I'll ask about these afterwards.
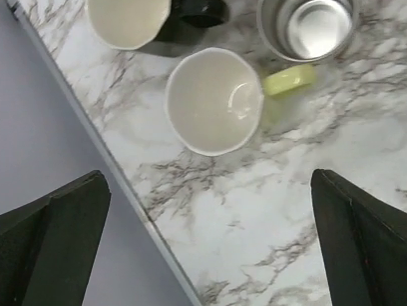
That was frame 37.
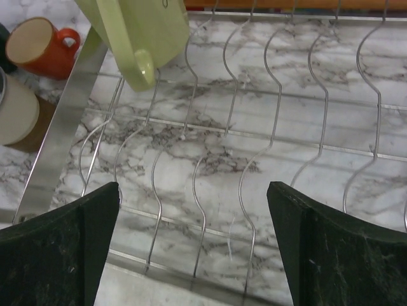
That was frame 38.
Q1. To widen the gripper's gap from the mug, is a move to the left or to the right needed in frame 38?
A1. right

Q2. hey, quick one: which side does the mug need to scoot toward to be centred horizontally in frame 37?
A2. right

